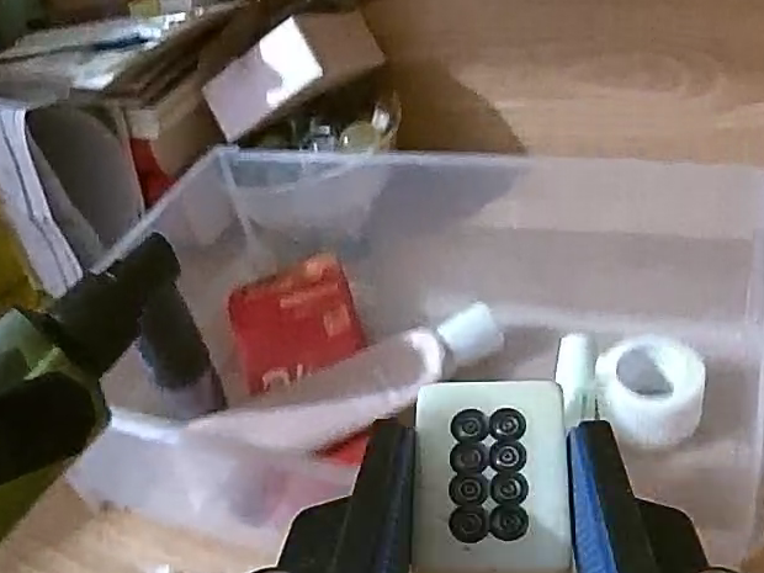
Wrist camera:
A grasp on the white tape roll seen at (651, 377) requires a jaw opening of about 3.7 centimeters.
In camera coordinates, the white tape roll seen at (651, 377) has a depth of 27.3 centimeters.
